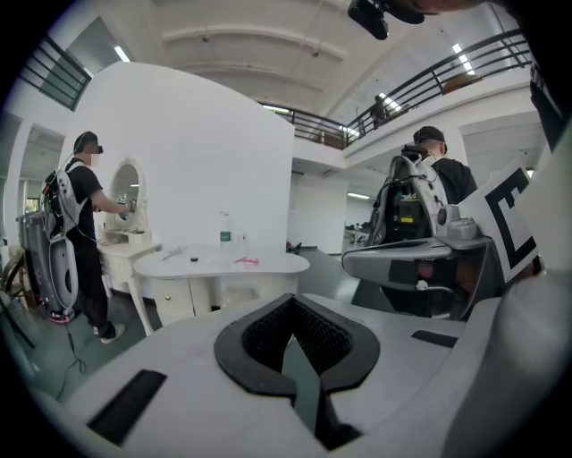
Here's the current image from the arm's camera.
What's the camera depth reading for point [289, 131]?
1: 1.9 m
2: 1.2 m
2
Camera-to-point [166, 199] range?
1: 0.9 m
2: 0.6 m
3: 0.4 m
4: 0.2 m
1
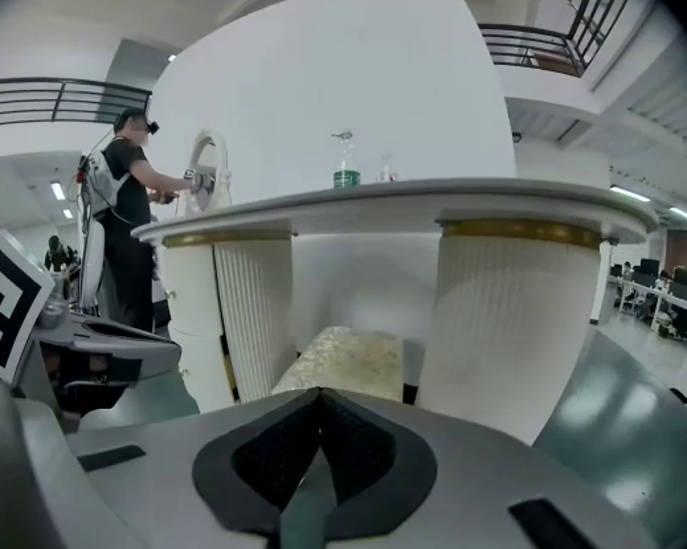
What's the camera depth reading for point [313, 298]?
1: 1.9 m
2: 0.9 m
2
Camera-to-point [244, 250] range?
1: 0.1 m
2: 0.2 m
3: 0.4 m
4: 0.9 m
3
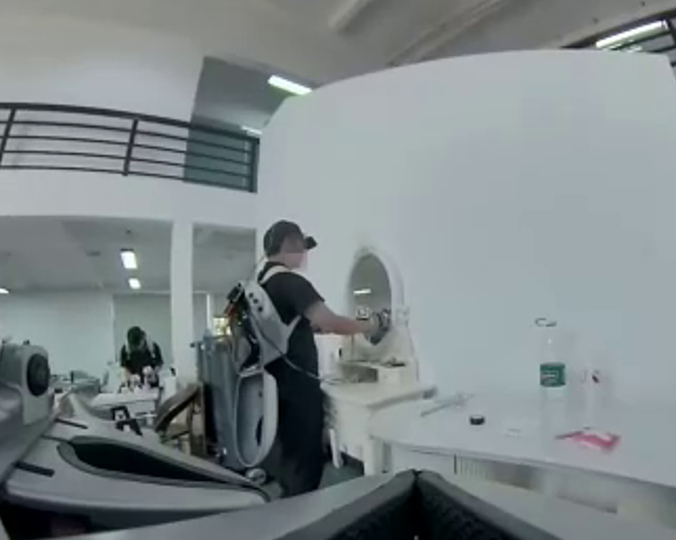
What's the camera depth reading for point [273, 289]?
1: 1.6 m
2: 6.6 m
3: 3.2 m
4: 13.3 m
1
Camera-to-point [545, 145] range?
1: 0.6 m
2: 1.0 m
2
